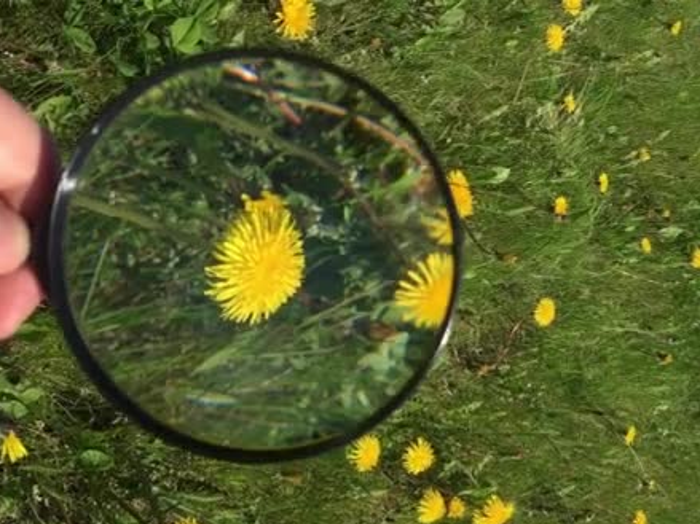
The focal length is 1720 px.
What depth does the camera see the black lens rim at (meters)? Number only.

0.379

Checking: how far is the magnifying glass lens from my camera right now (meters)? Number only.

0.425

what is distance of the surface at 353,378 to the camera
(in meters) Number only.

0.413

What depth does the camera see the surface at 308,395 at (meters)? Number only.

0.408

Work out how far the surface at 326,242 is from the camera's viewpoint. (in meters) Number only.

0.412

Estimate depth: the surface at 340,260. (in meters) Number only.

0.412

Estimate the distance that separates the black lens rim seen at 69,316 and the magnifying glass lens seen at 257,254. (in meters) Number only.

0.063

